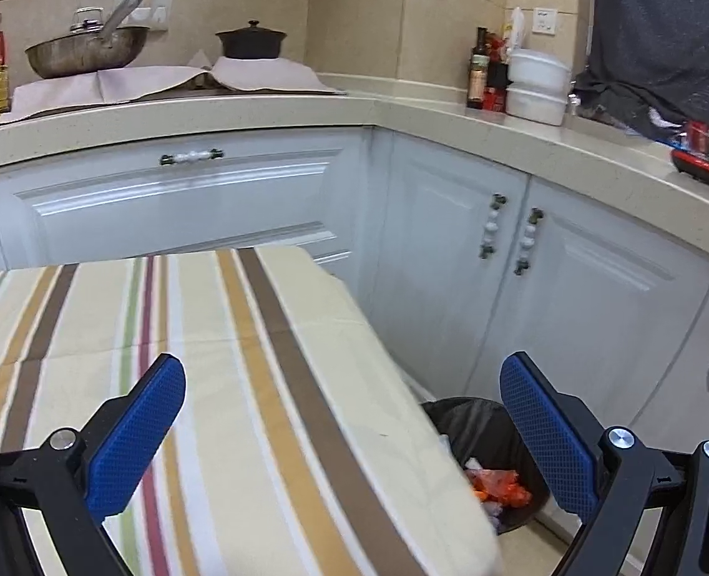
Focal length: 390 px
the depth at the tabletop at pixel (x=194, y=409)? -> Around 306 millimetres
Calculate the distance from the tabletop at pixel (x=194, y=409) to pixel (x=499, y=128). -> Around 571 millimetres
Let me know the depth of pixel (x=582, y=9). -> Around 773 millimetres
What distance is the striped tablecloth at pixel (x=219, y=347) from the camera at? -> Around 382 millimetres
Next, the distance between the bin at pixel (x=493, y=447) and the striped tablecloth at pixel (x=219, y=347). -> Around 515 millimetres
